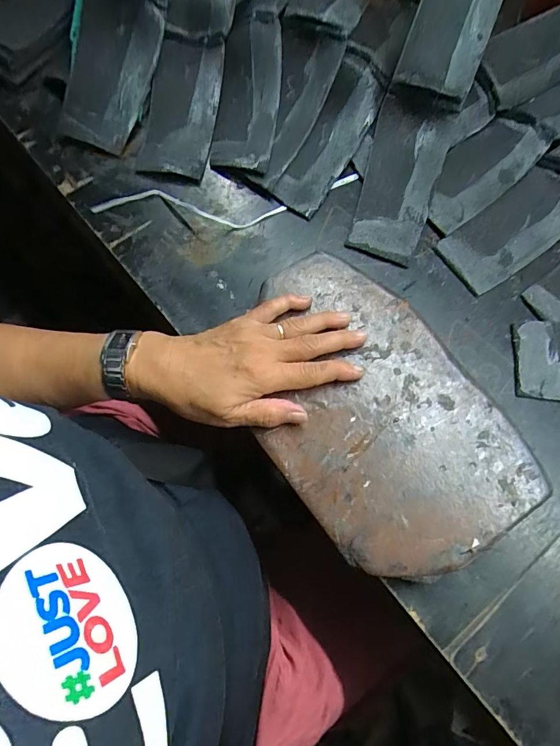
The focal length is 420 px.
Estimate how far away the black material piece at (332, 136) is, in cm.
42.4
